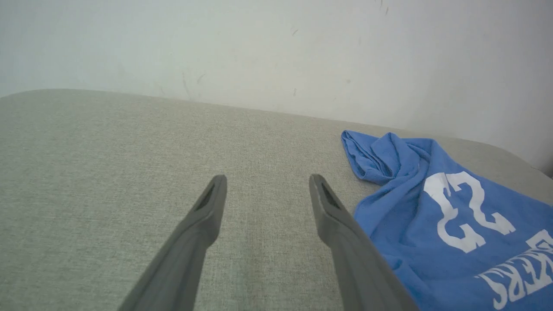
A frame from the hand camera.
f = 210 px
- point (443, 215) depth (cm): 20.0
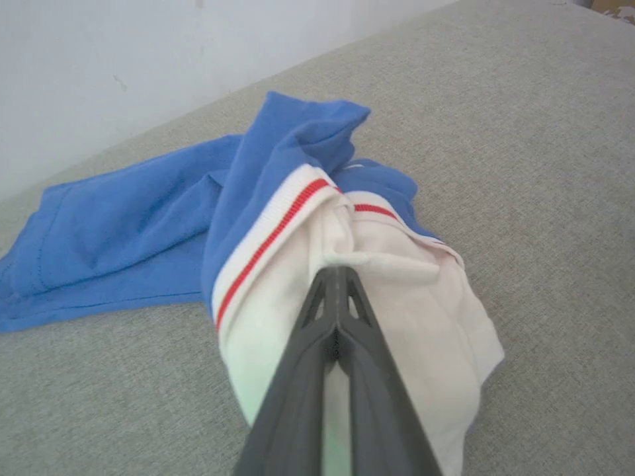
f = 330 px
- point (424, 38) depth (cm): 35.5
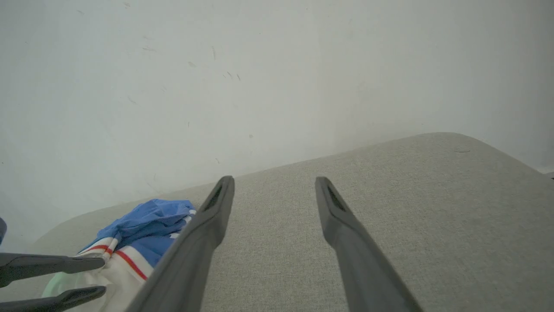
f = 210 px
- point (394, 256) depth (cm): 20.9
